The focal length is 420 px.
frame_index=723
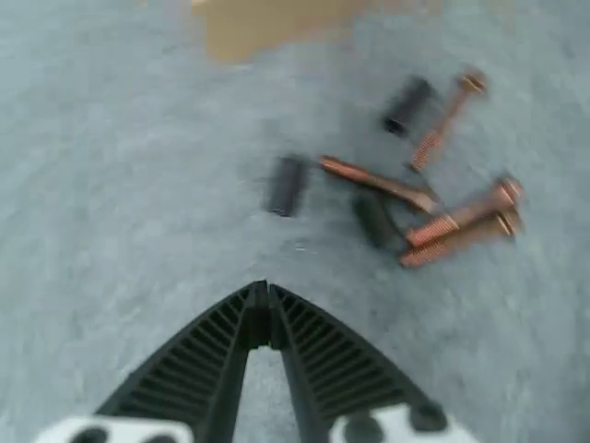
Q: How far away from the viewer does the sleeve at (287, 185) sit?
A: 25.1 cm
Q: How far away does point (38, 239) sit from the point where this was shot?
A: 26.3 cm
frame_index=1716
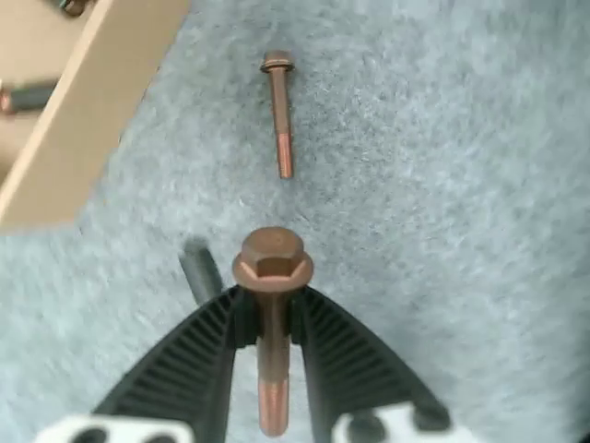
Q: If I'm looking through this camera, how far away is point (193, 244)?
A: 27.3 cm
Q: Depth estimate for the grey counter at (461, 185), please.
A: 24.9 cm
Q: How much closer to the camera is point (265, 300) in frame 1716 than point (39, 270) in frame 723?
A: 14.7 cm
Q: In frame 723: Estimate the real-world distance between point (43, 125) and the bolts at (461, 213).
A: 27.3 cm
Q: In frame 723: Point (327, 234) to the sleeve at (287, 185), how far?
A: 4.1 cm
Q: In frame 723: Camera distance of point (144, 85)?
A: 27.9 cm
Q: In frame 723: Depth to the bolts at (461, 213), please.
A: 25.4 cm
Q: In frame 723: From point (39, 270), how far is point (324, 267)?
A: 17.8 cm
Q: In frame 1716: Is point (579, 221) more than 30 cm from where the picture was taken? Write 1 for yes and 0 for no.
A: 0
